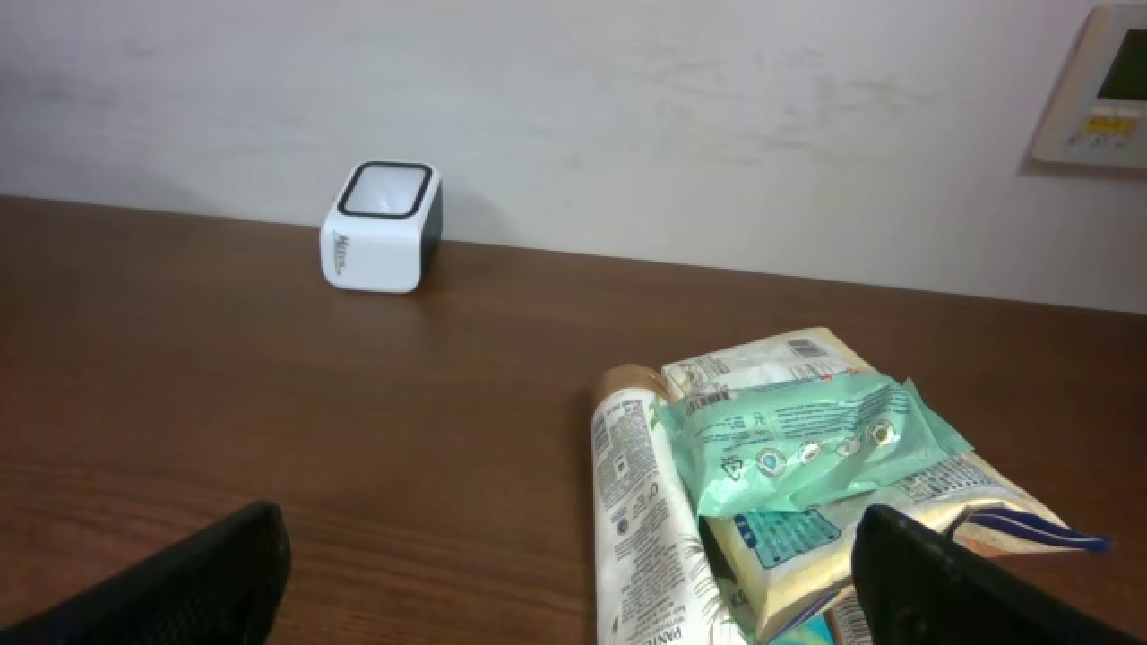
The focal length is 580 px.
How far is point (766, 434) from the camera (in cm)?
26.4
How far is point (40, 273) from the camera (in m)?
0.533
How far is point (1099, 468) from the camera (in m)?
0.378
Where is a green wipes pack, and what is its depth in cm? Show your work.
Location: (794, 445)
Opposite edges: (676, 464), (947, 423)
Span in pixels = √((947 − 676)² + (464 − 423)²) = 274 px
Physical span ≈ 11.6 cm
Depth = focal length × physical span / span in pixels = 580 × 11.6 / 274 = 24.6 cm
